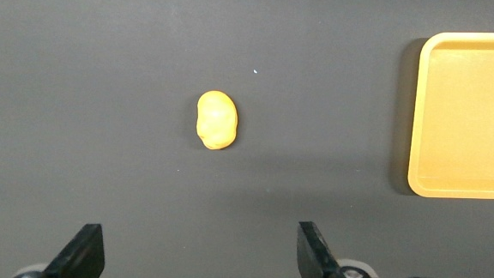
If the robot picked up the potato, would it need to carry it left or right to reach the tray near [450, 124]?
right
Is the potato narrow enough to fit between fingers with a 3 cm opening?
no
